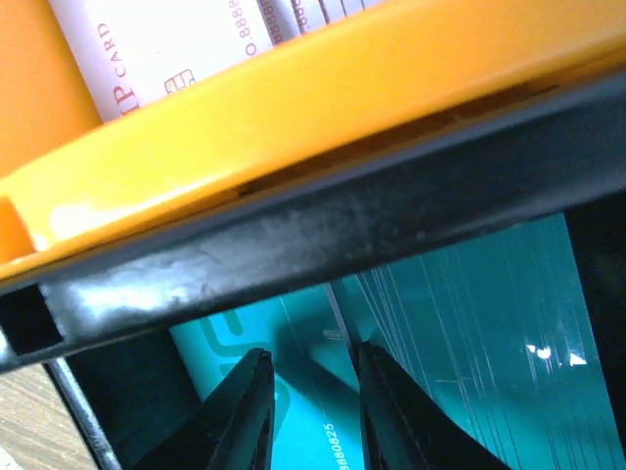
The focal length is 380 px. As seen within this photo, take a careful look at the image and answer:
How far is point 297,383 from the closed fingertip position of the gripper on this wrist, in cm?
1.9

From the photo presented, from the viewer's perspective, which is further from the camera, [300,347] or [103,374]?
[300,347]

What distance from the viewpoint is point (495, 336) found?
0.103 metres

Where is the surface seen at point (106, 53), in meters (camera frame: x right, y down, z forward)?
(-0.053, -0.046, 0.096)

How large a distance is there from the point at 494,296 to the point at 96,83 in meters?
0.118

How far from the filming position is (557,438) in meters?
0.107

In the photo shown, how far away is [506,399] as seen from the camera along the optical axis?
0.107 m

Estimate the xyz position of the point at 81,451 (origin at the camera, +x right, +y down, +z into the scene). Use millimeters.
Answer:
(-89, 82, 145)

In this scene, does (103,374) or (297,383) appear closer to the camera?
(103,374)

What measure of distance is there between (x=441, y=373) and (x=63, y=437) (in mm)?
142

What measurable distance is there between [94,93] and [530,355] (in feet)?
0.442

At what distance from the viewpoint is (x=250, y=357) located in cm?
8.5

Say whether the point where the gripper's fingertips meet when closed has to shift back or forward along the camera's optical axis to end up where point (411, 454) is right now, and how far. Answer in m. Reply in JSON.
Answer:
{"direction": "back", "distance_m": 0.039}

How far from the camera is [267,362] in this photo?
92 mm

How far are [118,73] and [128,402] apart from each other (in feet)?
0.267

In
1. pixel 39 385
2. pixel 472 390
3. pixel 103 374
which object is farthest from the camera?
pixel 39 385

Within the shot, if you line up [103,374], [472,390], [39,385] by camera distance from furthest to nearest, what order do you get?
1. [39,385]
2. [472,390]
3. [103,374]

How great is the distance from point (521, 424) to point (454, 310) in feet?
0.130

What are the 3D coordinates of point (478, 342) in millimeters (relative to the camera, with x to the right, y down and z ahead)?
(45, 29, 104)

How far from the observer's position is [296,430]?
0.377ft

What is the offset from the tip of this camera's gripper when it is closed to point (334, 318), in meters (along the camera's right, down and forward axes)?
(0.005, -0.010, 0.010)

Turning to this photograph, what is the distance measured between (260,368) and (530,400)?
0.253 ft

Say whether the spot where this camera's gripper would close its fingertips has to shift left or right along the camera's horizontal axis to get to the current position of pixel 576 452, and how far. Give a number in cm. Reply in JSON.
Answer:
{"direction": "right", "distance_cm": 7.4}

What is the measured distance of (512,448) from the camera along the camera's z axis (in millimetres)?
108

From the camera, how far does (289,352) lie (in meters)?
0.110

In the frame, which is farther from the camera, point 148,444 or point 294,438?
point 294,438

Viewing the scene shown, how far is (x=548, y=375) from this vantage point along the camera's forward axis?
103 mm
